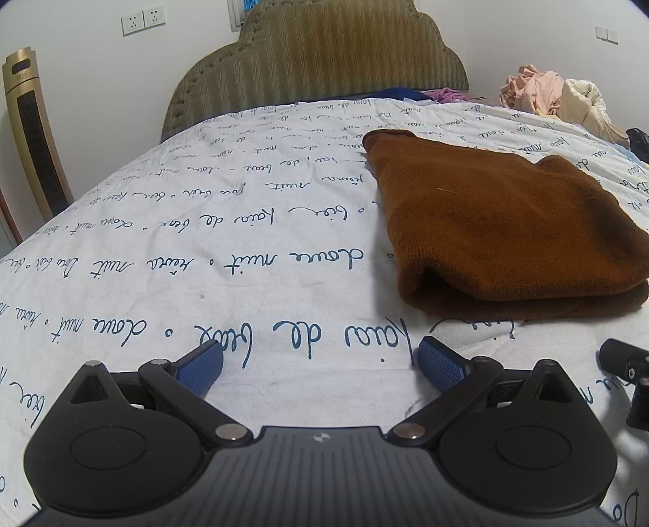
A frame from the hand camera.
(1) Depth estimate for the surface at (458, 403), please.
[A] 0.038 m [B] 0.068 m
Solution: B
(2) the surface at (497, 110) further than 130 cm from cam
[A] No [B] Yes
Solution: A
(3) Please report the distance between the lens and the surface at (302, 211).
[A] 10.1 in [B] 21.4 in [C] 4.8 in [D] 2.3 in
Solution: A
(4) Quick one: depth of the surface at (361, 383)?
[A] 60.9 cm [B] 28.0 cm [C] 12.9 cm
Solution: C
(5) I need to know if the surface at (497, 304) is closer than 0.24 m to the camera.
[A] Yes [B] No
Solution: A
